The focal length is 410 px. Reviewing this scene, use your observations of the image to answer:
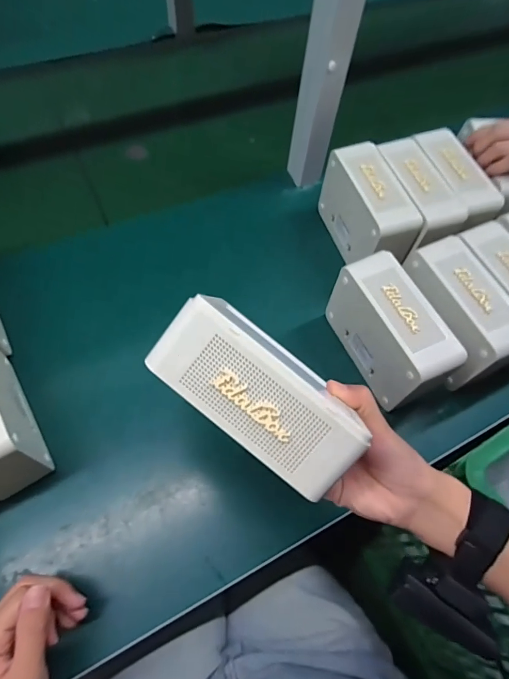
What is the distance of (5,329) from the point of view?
0.453 meters

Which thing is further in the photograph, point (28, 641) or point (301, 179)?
point (301, 179)

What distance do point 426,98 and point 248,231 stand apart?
2.036 ft

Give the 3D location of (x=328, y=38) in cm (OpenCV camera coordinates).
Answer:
(7.9, -32.1, 43.3)

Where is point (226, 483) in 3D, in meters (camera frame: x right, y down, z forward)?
(-0.029, 0.149, 0.418)

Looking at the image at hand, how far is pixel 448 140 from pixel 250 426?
0.462 m

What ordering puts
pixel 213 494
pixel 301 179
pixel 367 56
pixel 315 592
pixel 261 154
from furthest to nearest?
1. pixel 367 56
2. pixel 261 154
3. pixel 301 179
4. pixel 315 592
5. pixel 213 494

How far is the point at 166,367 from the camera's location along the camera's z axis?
0.243 m

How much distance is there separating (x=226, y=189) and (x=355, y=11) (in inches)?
9.55

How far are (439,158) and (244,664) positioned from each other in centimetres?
60.4

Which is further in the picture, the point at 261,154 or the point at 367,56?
the point at 367,56

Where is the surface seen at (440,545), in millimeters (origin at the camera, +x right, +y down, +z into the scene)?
(135, 150, 294)

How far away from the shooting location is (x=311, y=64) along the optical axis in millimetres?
461

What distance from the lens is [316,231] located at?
567 mm

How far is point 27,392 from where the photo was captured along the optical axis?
0.430 metres

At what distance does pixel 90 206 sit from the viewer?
562 mm

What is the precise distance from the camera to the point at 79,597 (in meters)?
0.318

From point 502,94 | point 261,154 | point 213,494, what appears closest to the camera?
point 213,494

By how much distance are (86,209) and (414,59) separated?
0.789 metres

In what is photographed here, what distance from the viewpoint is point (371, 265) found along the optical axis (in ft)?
1.334

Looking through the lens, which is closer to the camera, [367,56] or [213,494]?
[213,494]

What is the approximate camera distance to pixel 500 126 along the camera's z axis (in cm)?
47.6

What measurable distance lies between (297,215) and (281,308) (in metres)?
0.133
